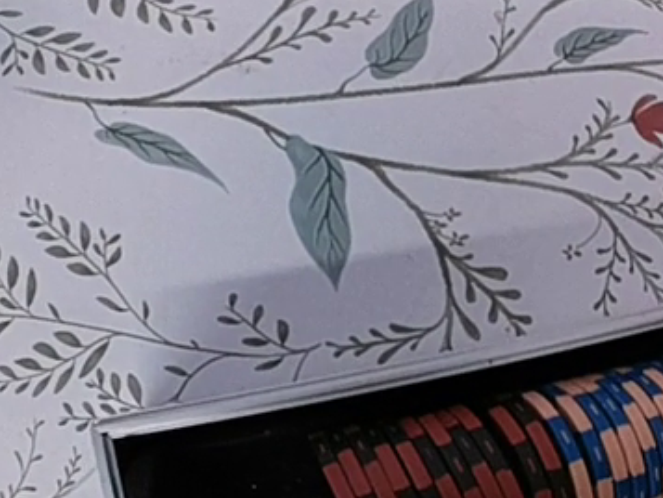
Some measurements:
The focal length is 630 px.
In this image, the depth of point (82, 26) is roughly 17.5 centimeters.
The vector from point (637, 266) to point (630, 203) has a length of 1.8 centimeters.
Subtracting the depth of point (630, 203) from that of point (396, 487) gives -5.0 centimeters.
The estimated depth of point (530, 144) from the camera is 16.4 centimeters.
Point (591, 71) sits 16.7 centimeters from the camera.
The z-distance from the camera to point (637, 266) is 15.7 centimeters.
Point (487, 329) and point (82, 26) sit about 14.6 centimeters from each other.
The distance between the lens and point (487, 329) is 15.5 centimeters.
